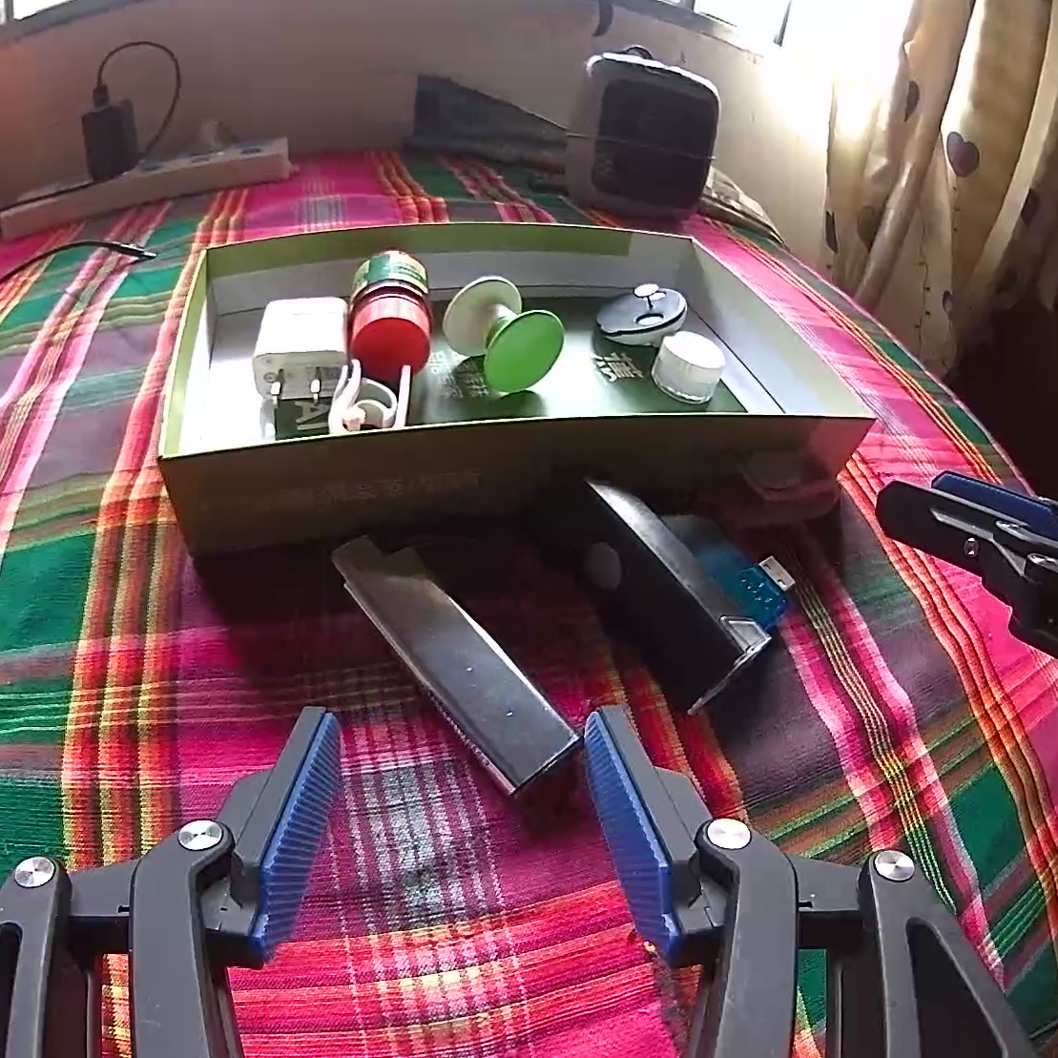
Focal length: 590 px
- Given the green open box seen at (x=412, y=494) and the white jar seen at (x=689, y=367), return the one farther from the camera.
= white jar
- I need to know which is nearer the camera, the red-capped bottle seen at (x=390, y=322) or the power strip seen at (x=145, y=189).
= red-capped bottle
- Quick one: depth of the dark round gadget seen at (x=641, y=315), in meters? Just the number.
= 0.227
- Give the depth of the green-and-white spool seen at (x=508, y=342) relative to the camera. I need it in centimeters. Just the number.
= 18.8
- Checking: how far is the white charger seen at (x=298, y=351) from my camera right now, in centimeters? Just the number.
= 18.1
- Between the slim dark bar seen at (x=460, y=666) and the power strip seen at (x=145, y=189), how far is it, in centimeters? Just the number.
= 46.5
